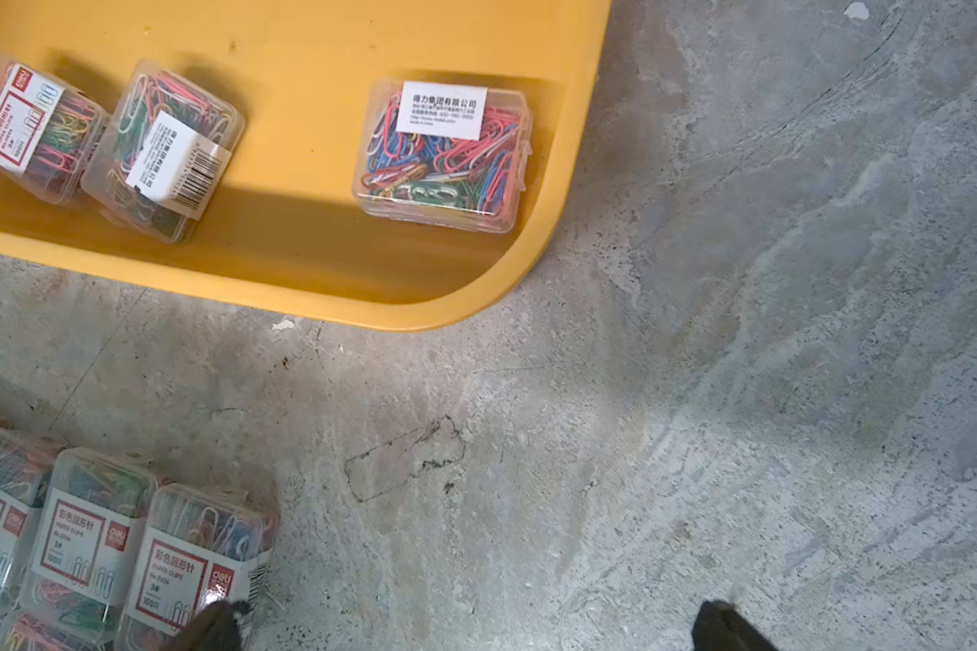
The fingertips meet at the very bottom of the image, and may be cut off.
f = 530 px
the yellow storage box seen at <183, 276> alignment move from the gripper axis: left 3.8 inches, then up 0.9 inches
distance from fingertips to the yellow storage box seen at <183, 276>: 5.7 inches
